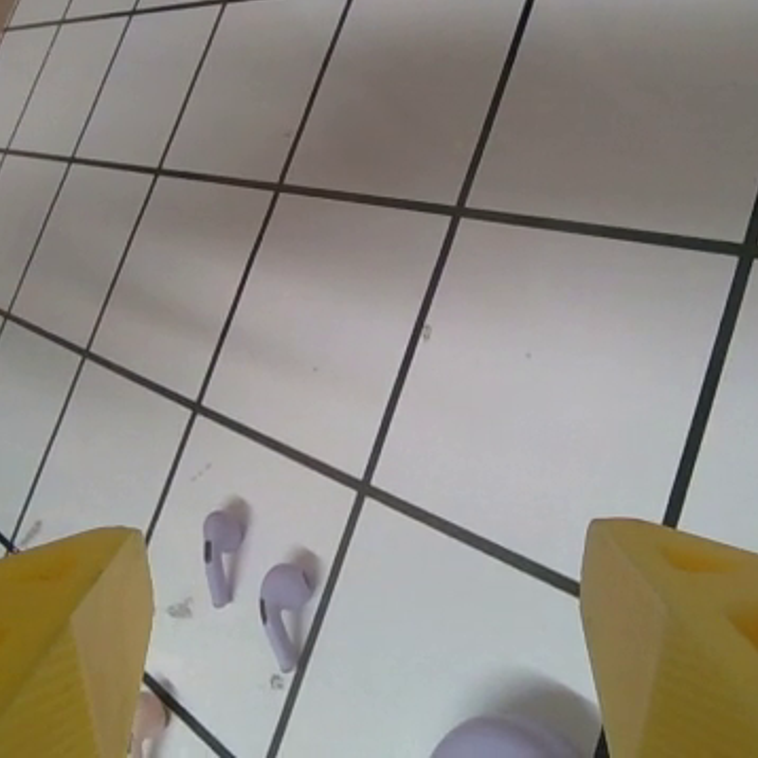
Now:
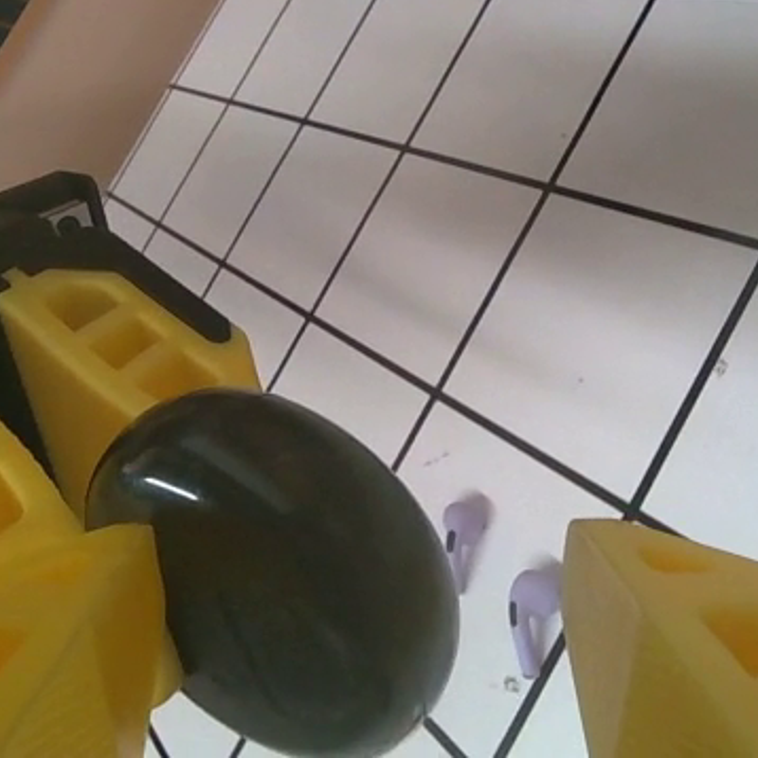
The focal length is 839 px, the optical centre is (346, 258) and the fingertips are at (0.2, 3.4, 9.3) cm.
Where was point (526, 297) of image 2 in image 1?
[270, 295]
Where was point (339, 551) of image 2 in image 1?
out of view
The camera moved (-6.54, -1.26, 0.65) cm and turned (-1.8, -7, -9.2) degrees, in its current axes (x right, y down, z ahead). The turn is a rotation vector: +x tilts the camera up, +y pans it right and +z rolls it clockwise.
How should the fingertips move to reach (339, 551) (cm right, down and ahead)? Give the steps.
Same point in image 1: out of view, so can't triangulate
Depth by eye ≈ 8.3 cm
Right of the camera = (x − centre x) × depth / focal length = (339 − 346) × 8.3 / 839 = -0.1 cm
Down from the camera = (y − centre y) × depth / focal length = (551 − 258) × 8.3 / 839 = 2.9 cm
From the fingertips = (right, down, depth) − fingertips = (-0.1, 2.9, 8.3) − (0.2, 3.4, 9.3) = (-0.3, -0.5, -1.0) cm
Between the fingers? yes
